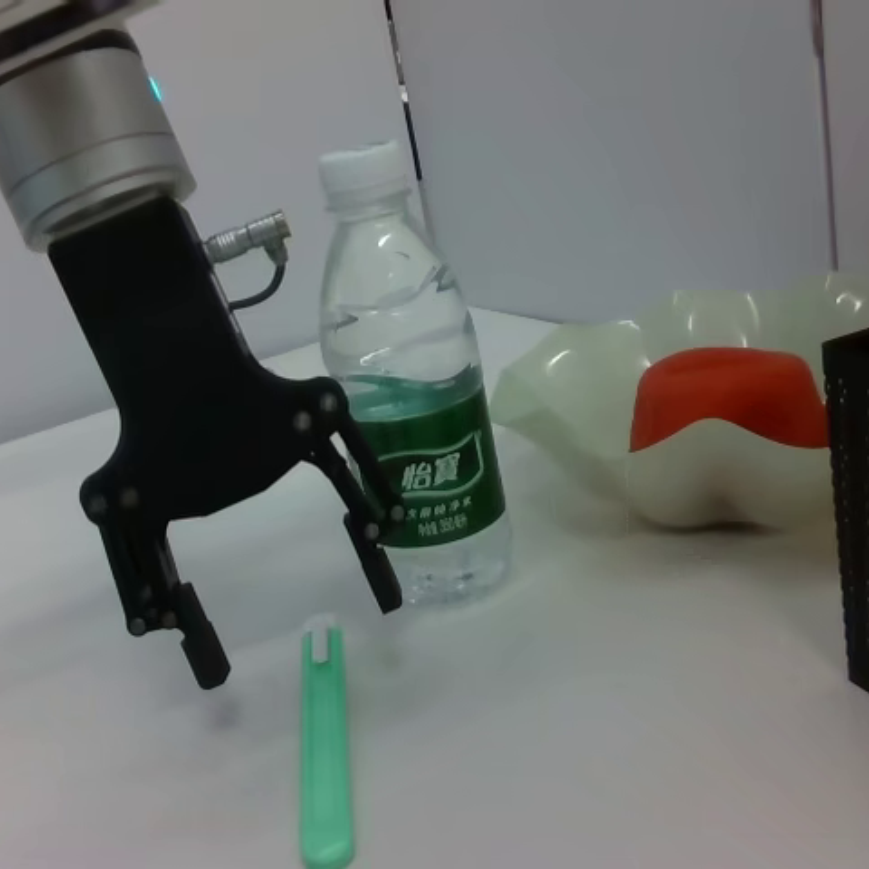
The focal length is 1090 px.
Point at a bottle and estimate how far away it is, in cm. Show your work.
Location: (413, 415)
Opposite edges: (335, 153), (482, 595)
Span in the image = sqrt((482 - 335)**2 + (595 - 153)**2) = 466 px
Real span ~ 17.9 cm
Depth = focal length * real span / span in the image = 1090 * 17.9 / 466 = 41.9 cm
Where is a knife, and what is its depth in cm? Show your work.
Location: (321, 752)
Opposite edges: (299, 742), (348, 742)
Span in the image = 348 - 299 = 49 px
Real span ~ 1.6 cm
Depth = focal length * real span / span in the image = 1090 * 1.6 / 49 = 35.6 cm
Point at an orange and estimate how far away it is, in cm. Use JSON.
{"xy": [728, 399], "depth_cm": 42.2}
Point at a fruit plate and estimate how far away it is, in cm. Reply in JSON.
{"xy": [591, 391], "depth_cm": 55.8}
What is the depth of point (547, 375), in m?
0.553
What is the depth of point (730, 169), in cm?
61.1
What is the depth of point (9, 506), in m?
0.655
